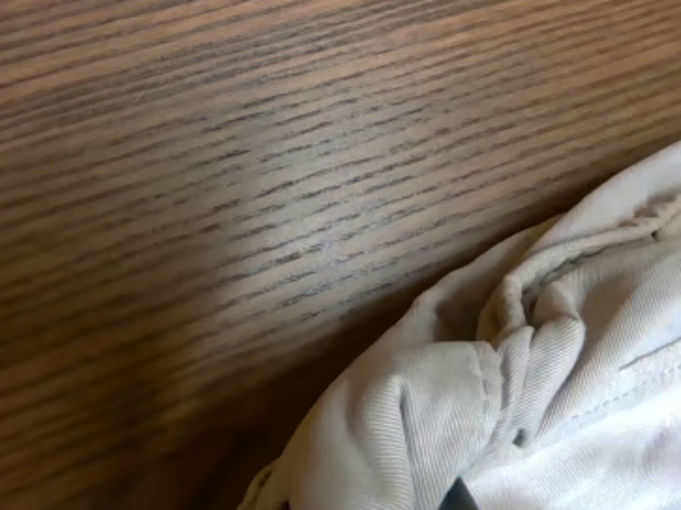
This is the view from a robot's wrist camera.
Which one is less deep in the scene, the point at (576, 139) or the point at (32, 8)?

point at (32, 8)

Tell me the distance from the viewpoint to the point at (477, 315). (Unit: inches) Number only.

6.3

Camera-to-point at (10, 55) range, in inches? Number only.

5.7

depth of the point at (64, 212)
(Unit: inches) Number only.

5.7

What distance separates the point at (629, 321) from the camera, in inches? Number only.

6.2

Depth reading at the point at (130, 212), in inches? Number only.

5.8

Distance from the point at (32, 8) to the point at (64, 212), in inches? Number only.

1.8

